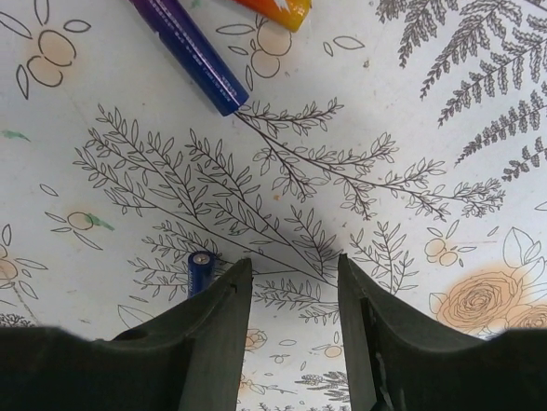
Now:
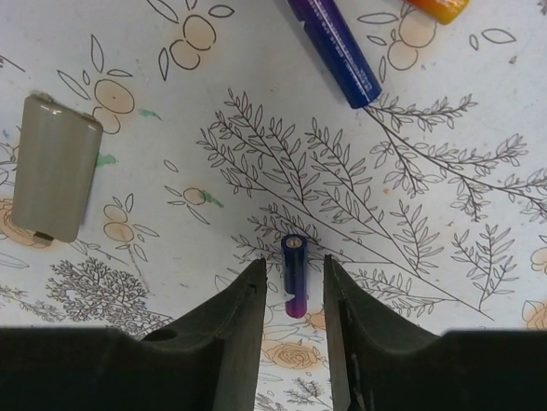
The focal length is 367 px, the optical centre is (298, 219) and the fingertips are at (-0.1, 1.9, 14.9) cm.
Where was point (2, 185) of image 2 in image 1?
out of view
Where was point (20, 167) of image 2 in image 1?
out of view
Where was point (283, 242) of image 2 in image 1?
[190, 260]
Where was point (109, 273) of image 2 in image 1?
out of view
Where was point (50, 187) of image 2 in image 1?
out of view
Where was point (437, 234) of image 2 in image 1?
[334, 236]
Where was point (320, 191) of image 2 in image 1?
[211, 203]
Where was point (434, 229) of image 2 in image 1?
[331, 232]
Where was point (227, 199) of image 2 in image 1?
[117, 221]
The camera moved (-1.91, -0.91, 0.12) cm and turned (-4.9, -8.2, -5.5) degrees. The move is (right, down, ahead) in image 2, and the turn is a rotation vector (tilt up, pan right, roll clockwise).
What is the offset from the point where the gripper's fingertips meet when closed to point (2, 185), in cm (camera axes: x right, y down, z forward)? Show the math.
Match in image 1: out of view, so can't triangulate
Depth ≈ 14.4 cm
Right of the camera ≈ -11.8 cm
Down from the camera ≈ -1.3 cm
From the fingertips = (right, down, depth) - fingertips = (-11.8, -1.3, 14.4) - (-0.1, 1.9, 14.9) = (-11.7, -3.2, -0.5) cm
Would the fingertips close on that exact spot? no
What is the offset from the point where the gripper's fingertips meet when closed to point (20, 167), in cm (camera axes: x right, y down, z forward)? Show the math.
Match in image 1: out of view, so can't triangulate
Depth ≈ 12.9 cm
Right of the camera = (x - centre x) · depth / focal length = (20 - 298) · 12.9 / 367 = -9.8 cm
Down from the camera = (y - centre y) · depth / focal length = (167 - 219) · 12.9 / 367 = -1.8 cm
From the fingertips = (right, down, depth) - fingertips = (-9.8, -1.8, 12.9) - (-0.1, 1.9, 14.9) = (-9.7, -3.7, -2.0) cm
Would the fingertips close on that exact spot? no
